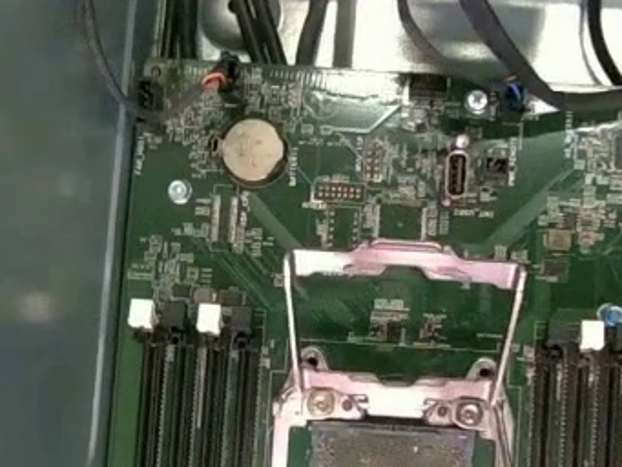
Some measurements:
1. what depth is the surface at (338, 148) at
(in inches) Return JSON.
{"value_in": 9}
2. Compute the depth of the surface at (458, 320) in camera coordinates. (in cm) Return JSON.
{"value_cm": 23}
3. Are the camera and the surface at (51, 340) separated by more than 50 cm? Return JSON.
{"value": false}
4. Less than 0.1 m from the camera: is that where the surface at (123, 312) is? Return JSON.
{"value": false}
